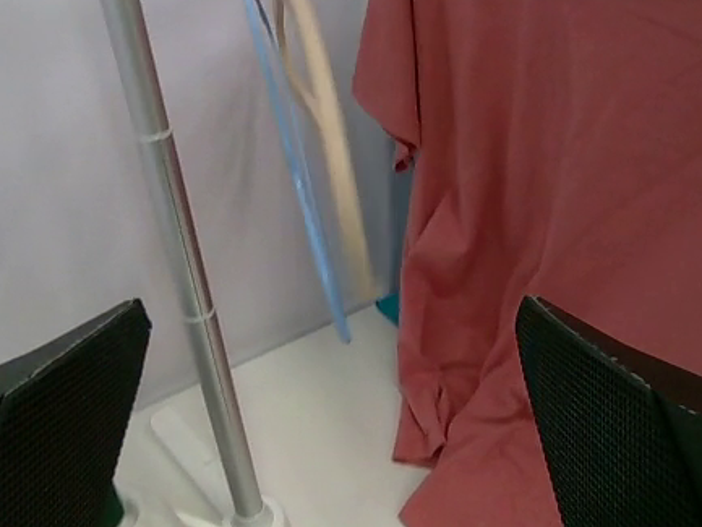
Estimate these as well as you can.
Is it the upright pole @ 162,154 or the point at 495,265 that's farther from the camera? Answer in a sentence.
The point at 495,265 is the farther one.

The point at 187,206 further away than the point at 86,29?
Nope

Identify the one closer to the camera: the point at 539,89 or the point at 641,425. Answer in a sentence.
That's the point at 641,425.

Which is nearer in depth, the point at 407,498 or the point at 401,325? Answer in a sentence.
The closer one is the point at 407,498.

What distance is there between the point at 641,425 and the upright pole @ 162,154, in millimetres? Tell me briefly.
Around 313 millimetres, point to point.

If you stretched a string from the point at 86,29 straight to the point at 539,89, how long would it be, in millimetres? Tell me briefly.
Roughly 376 millimetres.

